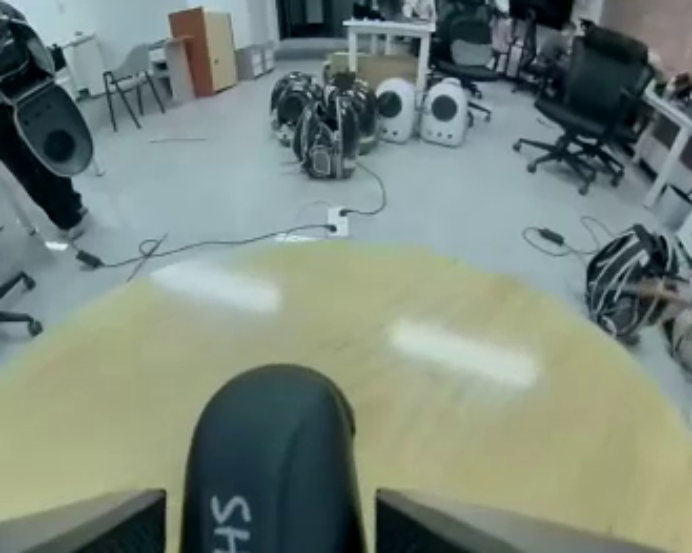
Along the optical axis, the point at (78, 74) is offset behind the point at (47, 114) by 177.3 centimetres.
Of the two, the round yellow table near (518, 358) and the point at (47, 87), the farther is the point at (47, 87).
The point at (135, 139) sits 237.1 centimetres from the camera.
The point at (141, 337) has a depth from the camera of 17.8 centimetres.
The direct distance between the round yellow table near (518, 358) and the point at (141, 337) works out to 24.9 centimetres.
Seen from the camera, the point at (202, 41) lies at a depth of 281.3 centimetres.
